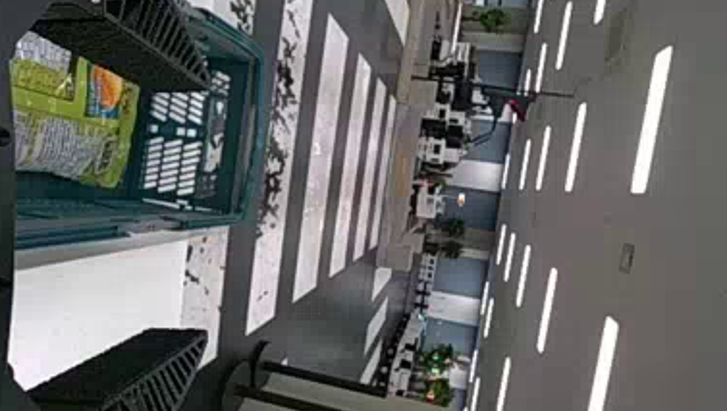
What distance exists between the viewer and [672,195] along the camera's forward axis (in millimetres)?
3094

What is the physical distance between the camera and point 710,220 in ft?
8.511

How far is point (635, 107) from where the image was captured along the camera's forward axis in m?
4.097

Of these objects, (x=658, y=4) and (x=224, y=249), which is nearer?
(x=224, y=249)

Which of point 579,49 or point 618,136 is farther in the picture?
point 579,49

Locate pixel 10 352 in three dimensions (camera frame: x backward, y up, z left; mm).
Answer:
(-406, -144, 347)

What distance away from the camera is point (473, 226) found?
46.024 ft

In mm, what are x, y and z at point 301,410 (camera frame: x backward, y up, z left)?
(-2344, -1159, 349)

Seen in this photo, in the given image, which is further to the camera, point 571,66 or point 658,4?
point 571,66

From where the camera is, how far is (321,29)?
3027 mm

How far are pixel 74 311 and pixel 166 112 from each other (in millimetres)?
253

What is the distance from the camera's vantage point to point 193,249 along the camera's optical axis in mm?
1933

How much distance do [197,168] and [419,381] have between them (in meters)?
10.621

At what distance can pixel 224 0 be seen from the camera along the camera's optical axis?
186.7cm

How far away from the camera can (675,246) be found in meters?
2.941

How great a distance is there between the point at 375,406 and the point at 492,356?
8242 millimetres

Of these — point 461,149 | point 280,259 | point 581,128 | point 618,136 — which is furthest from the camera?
point 461,149

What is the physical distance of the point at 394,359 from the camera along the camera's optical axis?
929.4 cm

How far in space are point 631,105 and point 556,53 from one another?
4.799 metres

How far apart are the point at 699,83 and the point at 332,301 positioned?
3670 millimetres

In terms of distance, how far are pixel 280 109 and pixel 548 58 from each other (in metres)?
8.444

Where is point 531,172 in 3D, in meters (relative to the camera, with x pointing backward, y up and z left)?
(-9.260, 0.725, -3.720)

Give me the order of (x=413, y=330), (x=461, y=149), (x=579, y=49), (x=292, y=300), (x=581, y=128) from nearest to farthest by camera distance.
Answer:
(x=292, y=300), (x=581, y=128), (x=579, y=49), (x=461, y=149), (x=413, y=330)
